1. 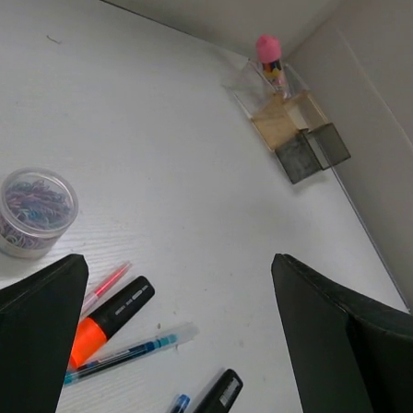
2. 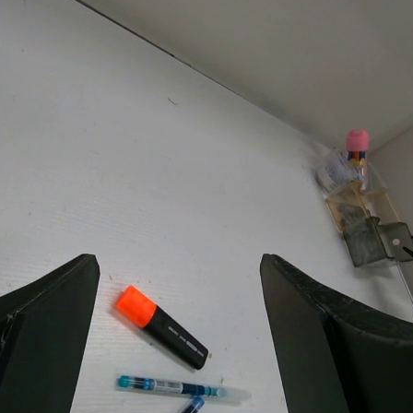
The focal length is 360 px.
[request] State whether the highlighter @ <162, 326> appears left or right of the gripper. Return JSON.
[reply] {"answer": "left"}
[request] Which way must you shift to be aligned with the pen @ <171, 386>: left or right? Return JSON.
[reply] {"answer": "left"}
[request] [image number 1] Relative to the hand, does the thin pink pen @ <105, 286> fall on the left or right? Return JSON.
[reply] {"answer": "left"}
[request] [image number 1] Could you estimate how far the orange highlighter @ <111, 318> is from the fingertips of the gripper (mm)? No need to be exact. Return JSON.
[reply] {"answer_mm": 177}
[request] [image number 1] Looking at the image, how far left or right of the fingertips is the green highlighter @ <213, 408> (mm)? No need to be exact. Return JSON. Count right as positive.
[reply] {"right_mm": 25}
